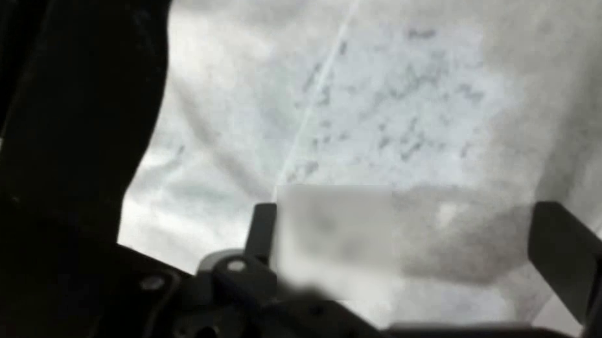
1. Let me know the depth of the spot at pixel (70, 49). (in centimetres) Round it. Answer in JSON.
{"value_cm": 17}
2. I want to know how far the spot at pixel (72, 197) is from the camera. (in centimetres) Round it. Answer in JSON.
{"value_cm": 19}
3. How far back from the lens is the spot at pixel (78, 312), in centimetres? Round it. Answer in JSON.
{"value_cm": 21}
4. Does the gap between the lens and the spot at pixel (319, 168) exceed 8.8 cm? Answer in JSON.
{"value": true}
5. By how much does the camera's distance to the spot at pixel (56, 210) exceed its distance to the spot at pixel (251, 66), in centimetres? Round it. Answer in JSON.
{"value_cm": 3}
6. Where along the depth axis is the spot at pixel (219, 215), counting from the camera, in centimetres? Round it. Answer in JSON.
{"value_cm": 18}
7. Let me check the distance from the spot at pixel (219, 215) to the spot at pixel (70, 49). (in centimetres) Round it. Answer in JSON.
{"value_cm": 8}
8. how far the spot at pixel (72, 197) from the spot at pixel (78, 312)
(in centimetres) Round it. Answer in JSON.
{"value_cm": 5}
